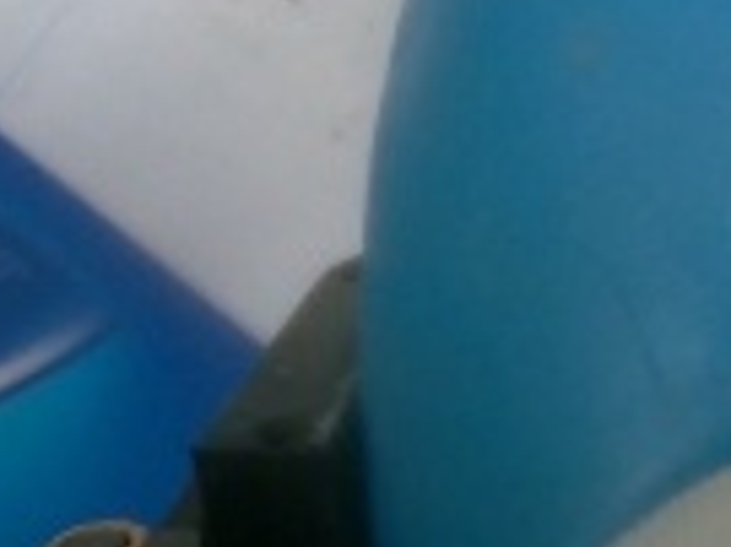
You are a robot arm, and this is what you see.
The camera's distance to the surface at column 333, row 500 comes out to 8.0 cm.
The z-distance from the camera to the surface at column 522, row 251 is 7.4 cm.
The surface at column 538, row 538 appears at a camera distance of 7.1 cm.
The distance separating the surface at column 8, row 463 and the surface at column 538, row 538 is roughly 19.3 cm.
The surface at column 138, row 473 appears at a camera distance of 27.2 cm.
